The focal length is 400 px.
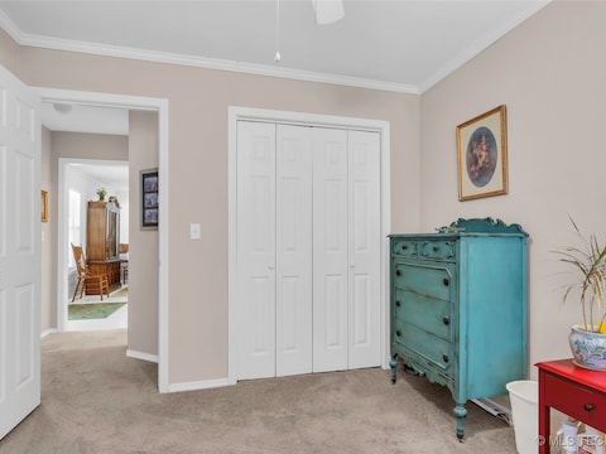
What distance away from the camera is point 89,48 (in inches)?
112

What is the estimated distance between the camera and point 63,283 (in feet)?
16.3

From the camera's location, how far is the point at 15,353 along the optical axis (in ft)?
8.00

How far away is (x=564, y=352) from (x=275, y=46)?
8.49 ft

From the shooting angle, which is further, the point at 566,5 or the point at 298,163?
the point at 298,163

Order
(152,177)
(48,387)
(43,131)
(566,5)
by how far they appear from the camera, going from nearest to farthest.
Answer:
1. (566,5)
2. (48,387)
3. (152,177)
4. (43,131)

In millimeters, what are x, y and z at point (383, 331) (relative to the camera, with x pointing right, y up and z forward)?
(688, -888, 3415)

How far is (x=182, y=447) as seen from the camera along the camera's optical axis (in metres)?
2.21

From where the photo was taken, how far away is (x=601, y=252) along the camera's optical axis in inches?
70.0

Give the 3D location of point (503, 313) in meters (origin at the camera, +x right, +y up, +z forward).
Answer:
(1.13, -0.49, 2.23)

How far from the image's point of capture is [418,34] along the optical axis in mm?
2607

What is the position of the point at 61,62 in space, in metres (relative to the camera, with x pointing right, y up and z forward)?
(-1.63, 1.12, 2.83)

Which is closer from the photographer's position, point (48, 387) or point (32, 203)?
point (32, 203)

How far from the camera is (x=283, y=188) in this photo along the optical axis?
3244 mm

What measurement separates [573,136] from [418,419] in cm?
183

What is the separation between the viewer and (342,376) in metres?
3.20

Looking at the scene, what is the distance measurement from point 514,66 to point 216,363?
286 cm

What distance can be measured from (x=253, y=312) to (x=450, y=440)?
5.40ft

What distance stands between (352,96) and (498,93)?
1.19 metres

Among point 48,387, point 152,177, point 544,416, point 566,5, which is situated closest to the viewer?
point 544,416

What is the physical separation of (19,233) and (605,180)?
3.17m

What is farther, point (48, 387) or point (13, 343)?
point (48, 387)

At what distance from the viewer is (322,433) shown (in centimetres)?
232
